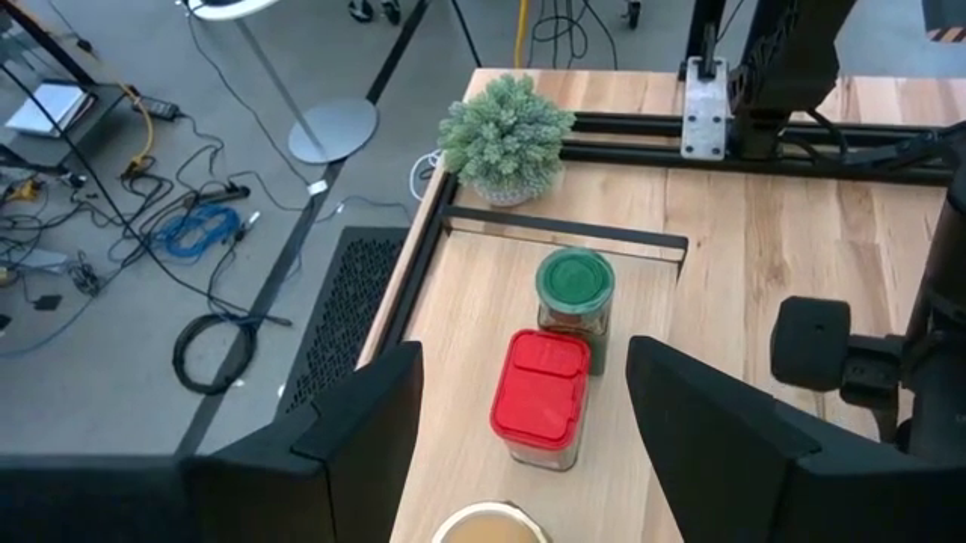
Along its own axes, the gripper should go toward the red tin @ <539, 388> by 0.019 meters right and 0.098 meters down.
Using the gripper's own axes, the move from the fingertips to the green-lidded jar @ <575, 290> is 0.039 meters right, 0.046 meters down and 0.159 meters forward.
